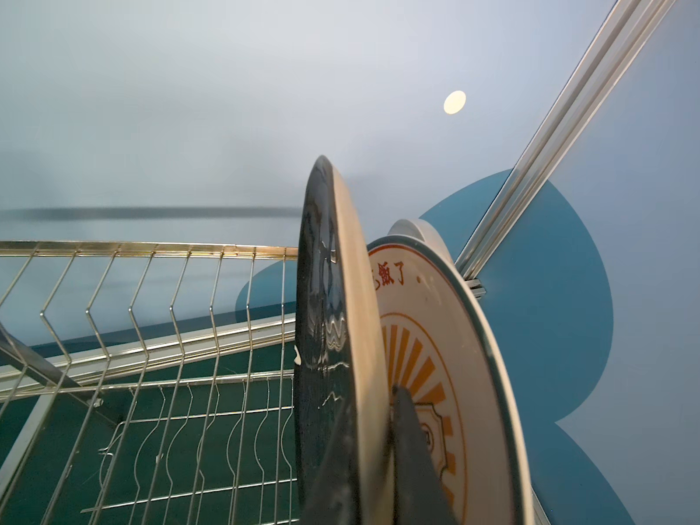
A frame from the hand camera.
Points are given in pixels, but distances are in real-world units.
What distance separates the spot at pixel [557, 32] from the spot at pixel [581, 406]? roughly 45 centimeters
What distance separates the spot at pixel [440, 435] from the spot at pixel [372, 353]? roughly 7 centimeters
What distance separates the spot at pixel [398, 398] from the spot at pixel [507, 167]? roughly 43 centimeters
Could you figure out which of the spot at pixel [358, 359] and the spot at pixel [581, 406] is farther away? the spot at pixel [581, 406]
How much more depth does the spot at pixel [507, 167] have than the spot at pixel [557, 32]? roughly 13 centimeters
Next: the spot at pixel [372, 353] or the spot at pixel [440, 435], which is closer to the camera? the spot at pixel [372, 353]
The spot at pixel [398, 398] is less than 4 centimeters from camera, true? no
